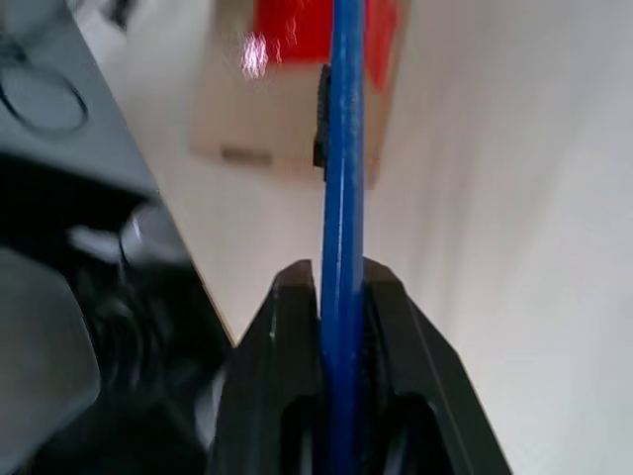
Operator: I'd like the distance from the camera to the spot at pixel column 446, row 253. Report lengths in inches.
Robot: 7.9in
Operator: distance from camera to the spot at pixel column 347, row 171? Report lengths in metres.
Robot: 0.075m
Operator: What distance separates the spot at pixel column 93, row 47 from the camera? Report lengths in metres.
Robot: 0.395m
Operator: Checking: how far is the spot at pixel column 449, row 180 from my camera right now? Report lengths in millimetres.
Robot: 202mm
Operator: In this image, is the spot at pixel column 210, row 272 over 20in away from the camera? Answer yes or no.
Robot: no
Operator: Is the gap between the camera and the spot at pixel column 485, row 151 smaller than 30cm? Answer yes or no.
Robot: yes
